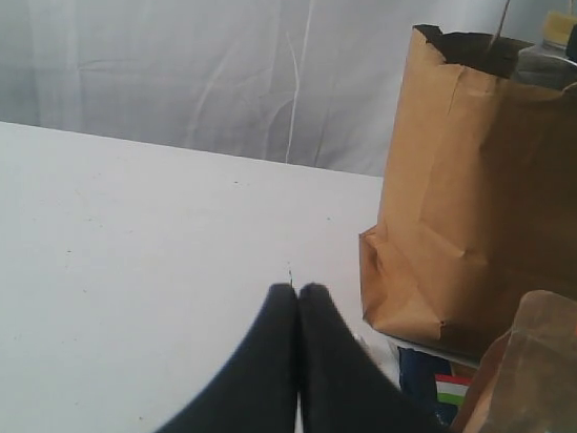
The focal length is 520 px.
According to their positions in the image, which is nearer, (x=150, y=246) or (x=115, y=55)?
(x=150, y=246)

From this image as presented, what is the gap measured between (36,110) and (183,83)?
0.22m

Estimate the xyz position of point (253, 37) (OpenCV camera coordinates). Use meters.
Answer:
(-0.049, -0.252, 0.716)

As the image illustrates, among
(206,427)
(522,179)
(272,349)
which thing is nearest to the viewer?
(206,427)

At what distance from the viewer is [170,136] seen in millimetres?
781

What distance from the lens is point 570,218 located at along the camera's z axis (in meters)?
0.37

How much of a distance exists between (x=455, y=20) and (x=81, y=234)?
57.0 centimetres

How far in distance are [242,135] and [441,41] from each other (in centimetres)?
39.2

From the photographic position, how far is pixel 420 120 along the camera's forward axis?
426mm

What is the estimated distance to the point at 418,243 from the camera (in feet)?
1.43

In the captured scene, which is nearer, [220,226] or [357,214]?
[220,226]

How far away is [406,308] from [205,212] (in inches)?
9.55

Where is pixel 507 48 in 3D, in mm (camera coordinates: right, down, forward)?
(197, -151, 461)

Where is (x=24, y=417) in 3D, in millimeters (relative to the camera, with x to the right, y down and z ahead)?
(-163, 124, 333)

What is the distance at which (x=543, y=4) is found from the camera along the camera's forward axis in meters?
0.70

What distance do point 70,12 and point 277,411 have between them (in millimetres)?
737

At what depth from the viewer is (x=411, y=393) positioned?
384mm

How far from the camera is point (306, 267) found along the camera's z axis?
521 millimetres

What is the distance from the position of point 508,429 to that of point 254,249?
12.46 inches

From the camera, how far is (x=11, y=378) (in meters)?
0.35

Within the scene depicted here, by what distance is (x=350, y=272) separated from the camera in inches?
20.84

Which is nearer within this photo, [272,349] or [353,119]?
[272,349]

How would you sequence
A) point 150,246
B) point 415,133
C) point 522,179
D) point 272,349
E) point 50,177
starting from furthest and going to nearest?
point 50,177 → point 150,246 → point 415,133 → point 522,179 → point 272,349
